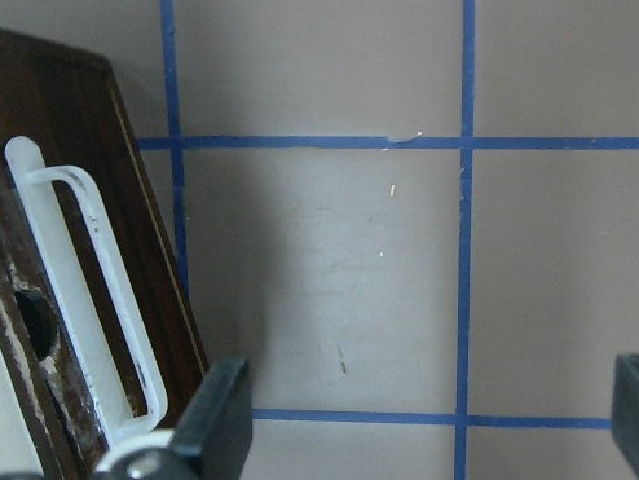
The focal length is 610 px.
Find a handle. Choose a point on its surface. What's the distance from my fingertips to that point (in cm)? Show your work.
Where the fingertips would meet: at (430, 371), depth ≈ 15.9 cm
Handle: at (32, 177), depth ≈ 33.2 cm
Ahead = object depth − fingertip depth = 33.2 − 15.9 = 17.3 cm
Right of the fingertips ≈ -20.6 cm
Down from the fingertips ≈ -6.4 cm
Total distance = √(ahead² + right² + down²) = √(17.3² + (-20.6)² + (-6.4)²) = 27.7 cm
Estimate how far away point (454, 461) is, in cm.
52.5
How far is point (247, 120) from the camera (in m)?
0.487
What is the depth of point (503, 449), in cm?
52.1
